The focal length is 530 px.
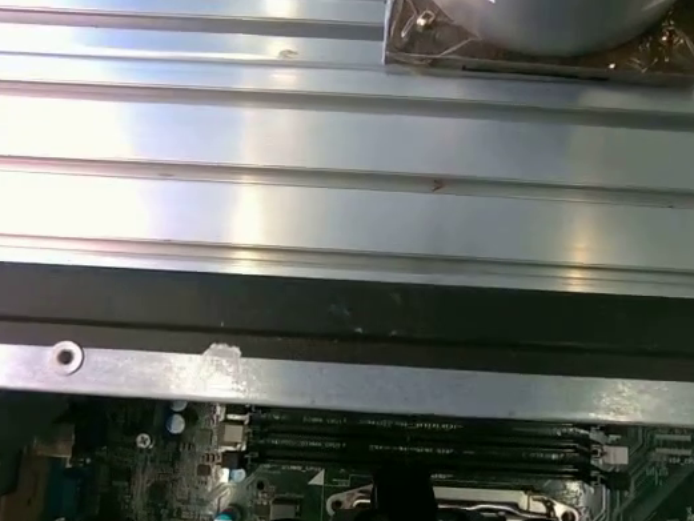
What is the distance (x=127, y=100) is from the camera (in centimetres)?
27.3

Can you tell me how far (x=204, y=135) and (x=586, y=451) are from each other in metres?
0.23

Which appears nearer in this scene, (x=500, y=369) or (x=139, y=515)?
(x=500, y=369)

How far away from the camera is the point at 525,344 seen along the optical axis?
74mm

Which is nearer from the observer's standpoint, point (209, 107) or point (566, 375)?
point (566, 375)

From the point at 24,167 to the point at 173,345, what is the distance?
243mm

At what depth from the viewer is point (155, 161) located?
0.877 feet

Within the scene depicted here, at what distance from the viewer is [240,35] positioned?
276 mm

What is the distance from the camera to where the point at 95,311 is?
0.08 meters

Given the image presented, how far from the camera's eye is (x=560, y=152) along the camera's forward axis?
25.7 cm

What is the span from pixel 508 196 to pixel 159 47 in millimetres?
193

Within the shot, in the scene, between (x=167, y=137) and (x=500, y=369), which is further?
(x=167, y=137)

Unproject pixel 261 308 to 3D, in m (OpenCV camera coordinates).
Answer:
(-0.012, 0.007, 0.076)

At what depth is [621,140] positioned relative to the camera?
0.841 feet

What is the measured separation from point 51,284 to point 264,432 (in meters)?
0.15

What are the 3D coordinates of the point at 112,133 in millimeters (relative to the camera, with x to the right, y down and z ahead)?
(-117, -63, 270)

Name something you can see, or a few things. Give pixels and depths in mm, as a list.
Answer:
- slatted metal table [343, 128]: 266 mm

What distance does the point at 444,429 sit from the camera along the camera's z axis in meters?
0.21
